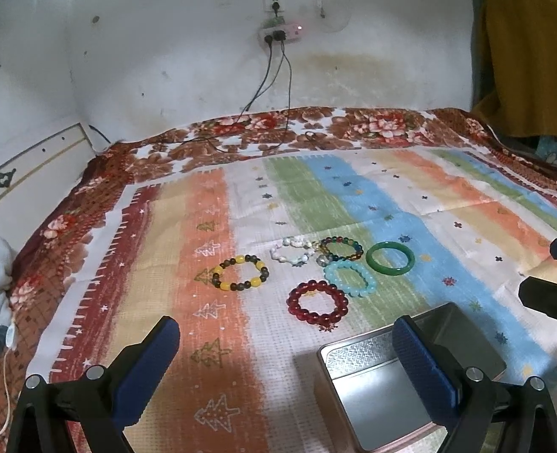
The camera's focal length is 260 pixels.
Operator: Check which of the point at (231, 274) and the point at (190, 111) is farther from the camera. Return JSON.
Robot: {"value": "point at (190, 111)"}
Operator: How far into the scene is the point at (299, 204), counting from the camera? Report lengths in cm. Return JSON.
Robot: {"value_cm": 52.6}
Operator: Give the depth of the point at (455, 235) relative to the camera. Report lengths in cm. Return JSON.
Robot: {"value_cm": 40.1}
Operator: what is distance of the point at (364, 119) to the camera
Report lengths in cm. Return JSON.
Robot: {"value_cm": 101.8}
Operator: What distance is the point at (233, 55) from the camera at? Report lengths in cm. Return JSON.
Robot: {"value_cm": 95.7}
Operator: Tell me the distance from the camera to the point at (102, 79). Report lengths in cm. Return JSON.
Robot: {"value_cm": 87.3}
